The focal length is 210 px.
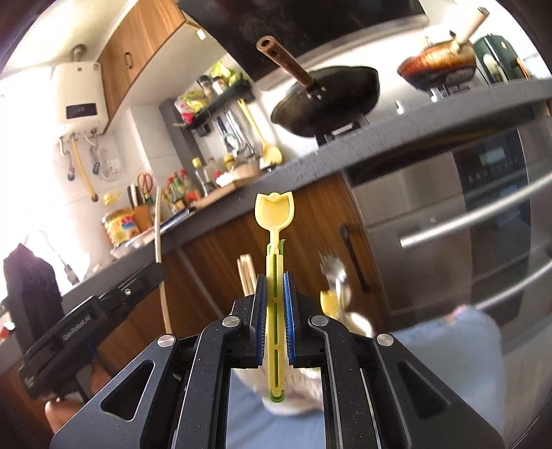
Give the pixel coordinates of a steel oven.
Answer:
(466,225)

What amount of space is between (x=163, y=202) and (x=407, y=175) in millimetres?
972

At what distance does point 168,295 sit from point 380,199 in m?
0.540

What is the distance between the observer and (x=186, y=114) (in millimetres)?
875

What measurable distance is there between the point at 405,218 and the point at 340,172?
0.140 meters

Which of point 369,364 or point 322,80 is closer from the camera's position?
point 369,364

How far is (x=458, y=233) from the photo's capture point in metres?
0.284

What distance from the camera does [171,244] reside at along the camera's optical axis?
0.524 metres

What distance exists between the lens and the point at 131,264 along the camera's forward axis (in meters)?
0.407

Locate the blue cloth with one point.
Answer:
(449, 363)

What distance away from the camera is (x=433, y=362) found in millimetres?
169

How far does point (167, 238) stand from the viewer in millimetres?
512

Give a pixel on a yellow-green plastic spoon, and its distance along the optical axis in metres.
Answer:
(274, 211), 0.132 metres

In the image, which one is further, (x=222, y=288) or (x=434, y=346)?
(x=222, y=288)

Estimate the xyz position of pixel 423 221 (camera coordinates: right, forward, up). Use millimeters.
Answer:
(258, 308, 12)

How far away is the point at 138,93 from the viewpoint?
0.765 m

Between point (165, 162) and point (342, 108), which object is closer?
point (342, 108)

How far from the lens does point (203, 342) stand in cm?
6.5

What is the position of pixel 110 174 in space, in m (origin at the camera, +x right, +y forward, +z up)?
(-0.907, 0.877, 0.294)

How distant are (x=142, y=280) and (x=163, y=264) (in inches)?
16.72
